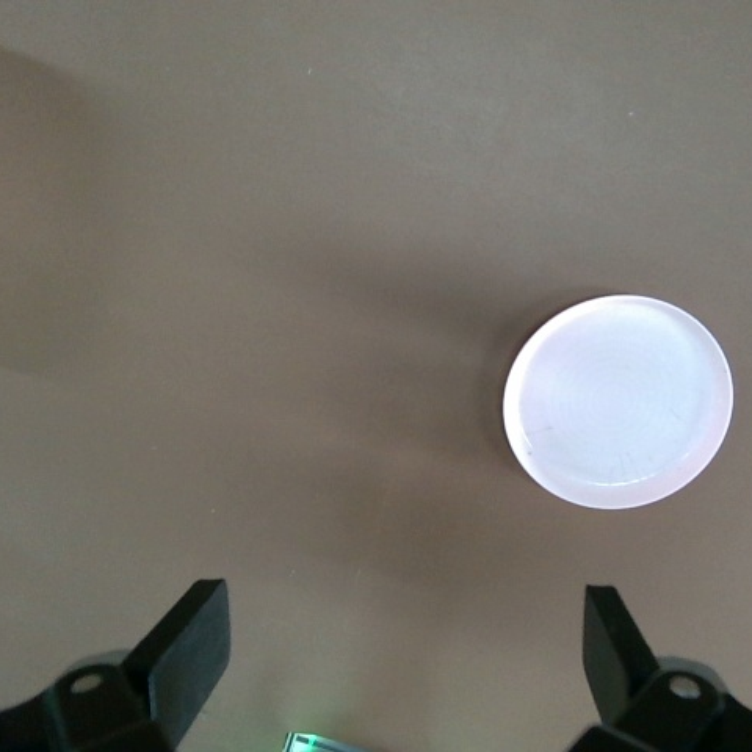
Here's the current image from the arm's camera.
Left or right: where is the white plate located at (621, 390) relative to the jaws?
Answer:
right
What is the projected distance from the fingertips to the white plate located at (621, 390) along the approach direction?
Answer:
about 34.2 cm
